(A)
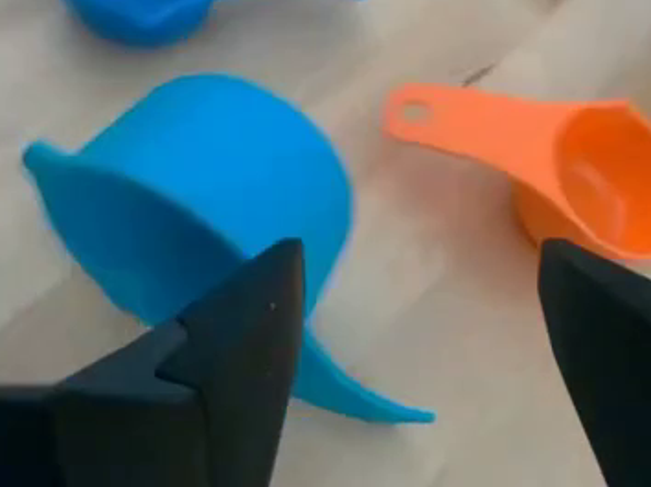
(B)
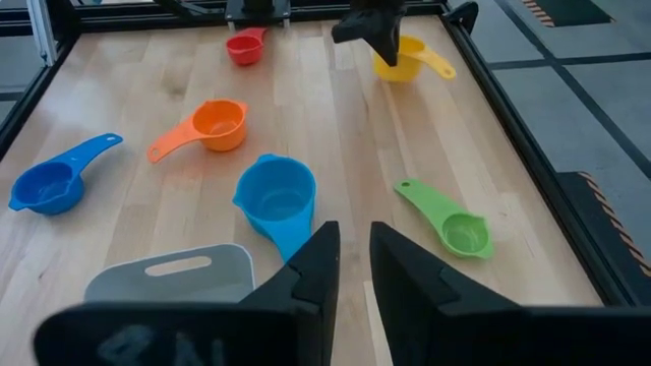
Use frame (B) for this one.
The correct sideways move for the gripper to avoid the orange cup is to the right.
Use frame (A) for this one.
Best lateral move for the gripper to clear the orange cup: left.
